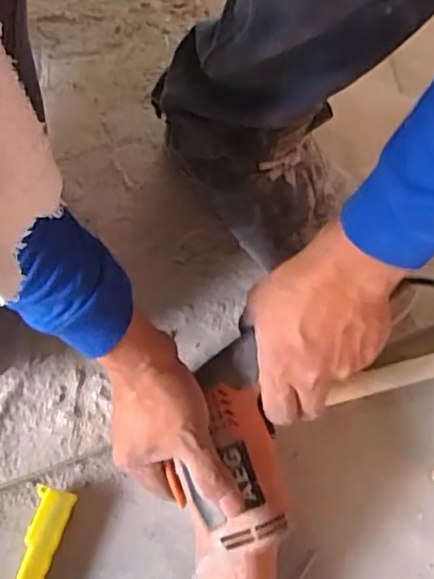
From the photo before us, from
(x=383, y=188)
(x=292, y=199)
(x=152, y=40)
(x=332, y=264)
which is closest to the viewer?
(x=383, y=188)

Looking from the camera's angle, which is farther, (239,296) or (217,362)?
(239,296)

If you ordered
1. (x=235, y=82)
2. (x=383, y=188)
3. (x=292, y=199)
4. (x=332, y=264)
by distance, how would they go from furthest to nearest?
(x=292, y=199), (x=235, y=82), (x=332, y=264), (x=383, y=188)

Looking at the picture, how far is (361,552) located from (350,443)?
0.08 metres

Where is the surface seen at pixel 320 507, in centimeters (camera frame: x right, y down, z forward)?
(8.2, 17.6, 51.6)

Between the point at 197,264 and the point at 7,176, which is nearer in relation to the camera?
the point at 7,176

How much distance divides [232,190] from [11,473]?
0.30 meters

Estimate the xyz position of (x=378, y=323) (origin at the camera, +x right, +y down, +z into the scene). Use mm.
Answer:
(109, 23, 439)

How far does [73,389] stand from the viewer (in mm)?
537

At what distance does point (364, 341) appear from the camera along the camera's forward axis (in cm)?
44.1

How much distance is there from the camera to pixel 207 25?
0.50m

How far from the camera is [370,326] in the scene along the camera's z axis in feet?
1.43

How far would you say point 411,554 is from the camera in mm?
510

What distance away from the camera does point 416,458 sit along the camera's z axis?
1.764ft

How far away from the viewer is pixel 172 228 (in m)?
0.61

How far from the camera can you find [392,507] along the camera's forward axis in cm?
52.2

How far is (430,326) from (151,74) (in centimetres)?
38.7

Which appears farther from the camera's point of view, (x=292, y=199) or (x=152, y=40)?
(x=152, y=40)

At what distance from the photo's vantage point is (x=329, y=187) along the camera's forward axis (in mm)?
559

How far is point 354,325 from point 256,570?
0.18 m

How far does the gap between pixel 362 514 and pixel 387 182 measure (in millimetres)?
286

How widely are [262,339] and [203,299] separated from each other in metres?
0.14

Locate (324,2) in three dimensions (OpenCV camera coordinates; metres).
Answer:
(0.058, -0.157, 0.355)
